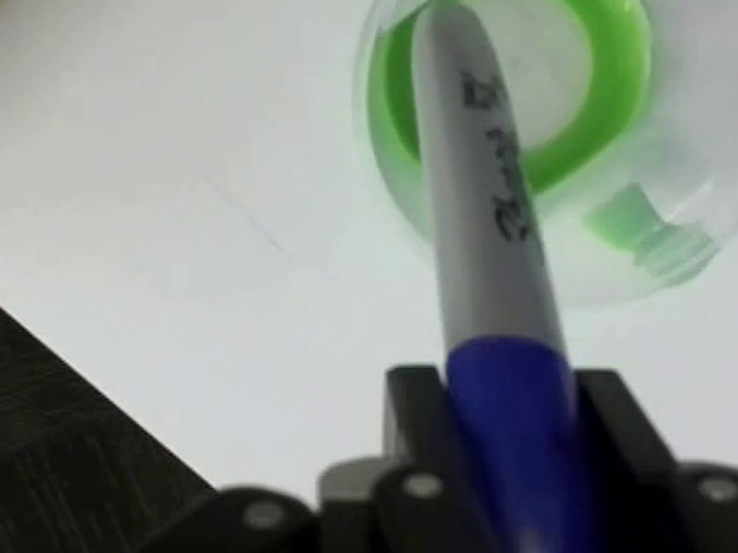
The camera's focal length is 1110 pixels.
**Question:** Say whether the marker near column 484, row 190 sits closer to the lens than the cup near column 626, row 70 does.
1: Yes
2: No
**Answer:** 1

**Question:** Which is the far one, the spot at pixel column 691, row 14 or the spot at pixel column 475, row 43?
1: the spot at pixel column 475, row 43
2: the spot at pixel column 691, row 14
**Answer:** 2

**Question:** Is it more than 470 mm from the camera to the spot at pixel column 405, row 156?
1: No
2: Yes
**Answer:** 1

